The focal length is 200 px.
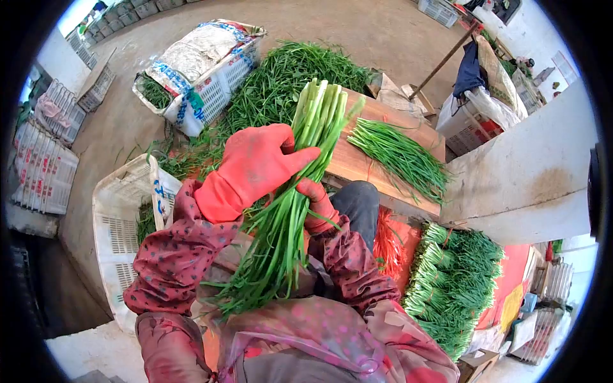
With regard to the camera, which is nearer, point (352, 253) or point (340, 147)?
point (352, 253)

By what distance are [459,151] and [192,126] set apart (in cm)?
155.8

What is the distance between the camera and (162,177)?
0.583 meters

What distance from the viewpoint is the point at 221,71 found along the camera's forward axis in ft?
2.354

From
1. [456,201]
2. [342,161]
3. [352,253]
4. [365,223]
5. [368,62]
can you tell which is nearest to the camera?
[352,253]

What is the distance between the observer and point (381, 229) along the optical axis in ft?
2.782

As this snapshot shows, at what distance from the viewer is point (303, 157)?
0.242 m

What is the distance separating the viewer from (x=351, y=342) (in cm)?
20.2

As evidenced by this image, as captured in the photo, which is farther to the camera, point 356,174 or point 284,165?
point 356,174

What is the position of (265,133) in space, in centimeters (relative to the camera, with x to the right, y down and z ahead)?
(-4.3, -6.6, 20.7)

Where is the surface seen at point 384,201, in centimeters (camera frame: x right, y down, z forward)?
(40.1, 4.2, 92.3)

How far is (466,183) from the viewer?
75.9 centimetres

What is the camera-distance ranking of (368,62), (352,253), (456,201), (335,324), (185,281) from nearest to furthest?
(185,281)
(335,324)
(352,253)
(456,201)
(368,62)

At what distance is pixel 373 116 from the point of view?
702 mm

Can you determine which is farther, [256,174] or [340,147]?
[340,147]

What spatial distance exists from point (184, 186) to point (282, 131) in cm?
13.3

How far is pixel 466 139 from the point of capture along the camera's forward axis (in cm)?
83.7

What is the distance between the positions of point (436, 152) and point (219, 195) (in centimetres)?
85.0

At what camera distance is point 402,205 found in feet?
3.028

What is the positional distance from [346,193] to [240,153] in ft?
1.092

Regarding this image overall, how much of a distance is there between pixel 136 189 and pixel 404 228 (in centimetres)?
137.6

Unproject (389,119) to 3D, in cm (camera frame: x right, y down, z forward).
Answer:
(34.0, -29.6, 69.9)

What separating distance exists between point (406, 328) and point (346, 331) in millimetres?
96
